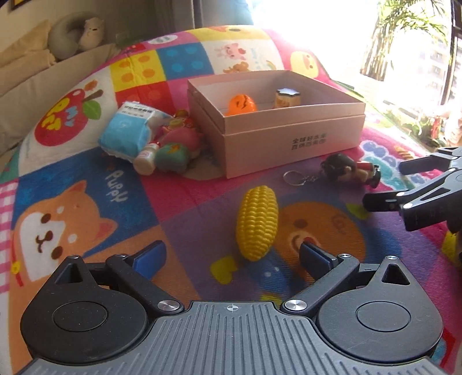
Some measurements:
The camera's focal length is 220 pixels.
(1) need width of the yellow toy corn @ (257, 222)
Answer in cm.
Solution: approx. 3.0 centimetres
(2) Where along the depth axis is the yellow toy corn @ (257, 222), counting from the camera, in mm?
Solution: approx. 149 millimetres
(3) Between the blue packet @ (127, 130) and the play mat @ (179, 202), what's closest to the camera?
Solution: the play mat
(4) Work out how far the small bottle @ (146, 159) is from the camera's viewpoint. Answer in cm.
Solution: approx. 22.7 centimetres
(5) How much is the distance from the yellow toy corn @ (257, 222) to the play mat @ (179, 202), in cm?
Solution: approx. 9.2 centimetres
